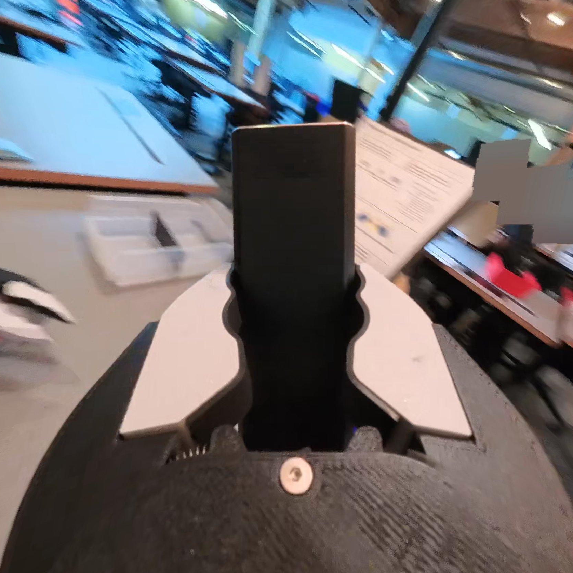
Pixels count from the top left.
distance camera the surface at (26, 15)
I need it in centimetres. 220.5 cm
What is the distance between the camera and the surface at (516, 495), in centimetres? 5.0 cm
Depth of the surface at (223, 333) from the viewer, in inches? 3.4 in
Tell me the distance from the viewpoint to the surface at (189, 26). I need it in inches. 189.3 in
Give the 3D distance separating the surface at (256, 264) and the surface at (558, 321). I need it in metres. 2.008 m
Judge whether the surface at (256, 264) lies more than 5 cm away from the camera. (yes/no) yes
